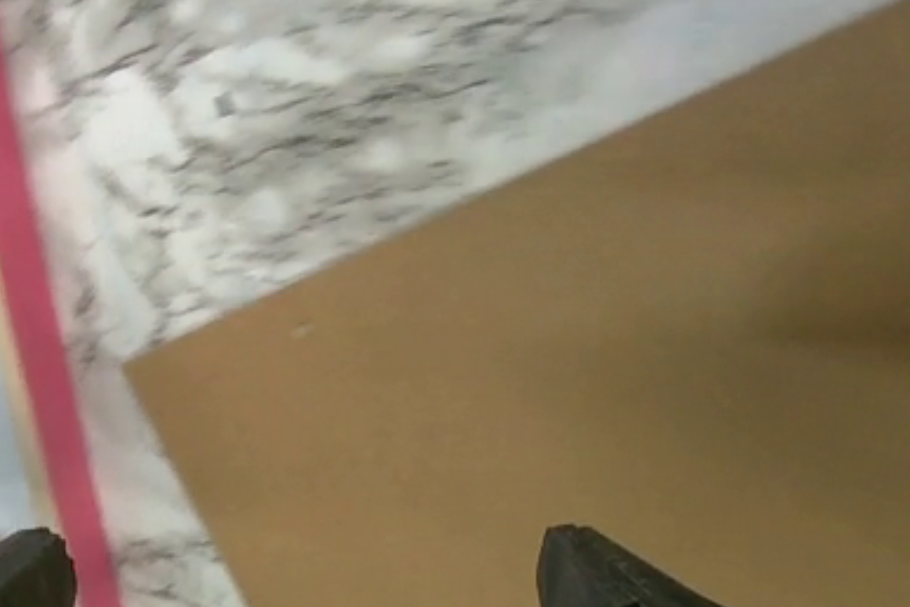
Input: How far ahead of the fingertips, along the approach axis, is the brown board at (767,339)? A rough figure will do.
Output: 2 in in the pointing direction.
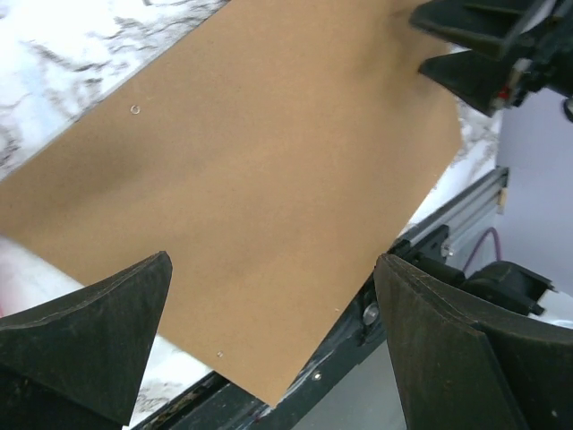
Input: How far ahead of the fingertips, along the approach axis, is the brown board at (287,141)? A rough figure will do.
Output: 5 in in the pointing direction.
